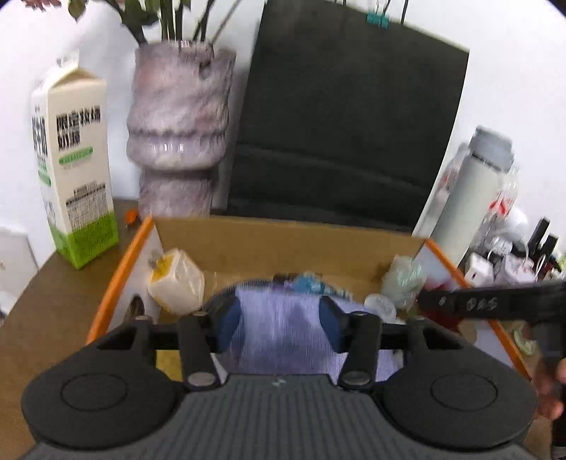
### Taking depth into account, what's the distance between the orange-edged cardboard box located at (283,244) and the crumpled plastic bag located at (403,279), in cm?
About 13.4 centimeters, straight-line.

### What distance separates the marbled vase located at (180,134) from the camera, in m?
It's about 0.253 meters away.

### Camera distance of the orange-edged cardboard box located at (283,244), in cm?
Close to 27.3 centimeters.

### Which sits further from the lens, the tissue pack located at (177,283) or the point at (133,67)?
The point at (133,67) is farther.

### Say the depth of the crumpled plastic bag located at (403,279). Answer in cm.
It's roughly 25.9 centimeters from the lens.

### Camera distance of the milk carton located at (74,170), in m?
I'd estimate 0.195 meters.

